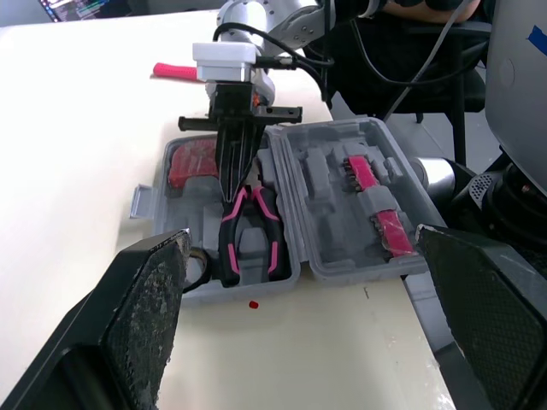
Query: Find the distance between the surface at (x=232, y=148) and the camera. (in centimetres) A rough figure will do. Tell me briefly.
Result: 29 centimeters, roughly.
Query: Find the distance between the surface at (x=226, y=49) and the camera. (in centimetres) A rough figure will do. Tell me briefly.
Result: 22 centimeters, roughly.
Query: Find the distance between the surface at (x=288, y=226) and the camera. (in centimetres) A rough figure will do. Tell me briefly.
Result: 28 centimeters, roughly.
Query: Find the distance between the surface at (x=230, y=108) and the camera. (in centimetres) A rough figure will do. Tell me briefly.
Result: 27 centimeters, roughly.
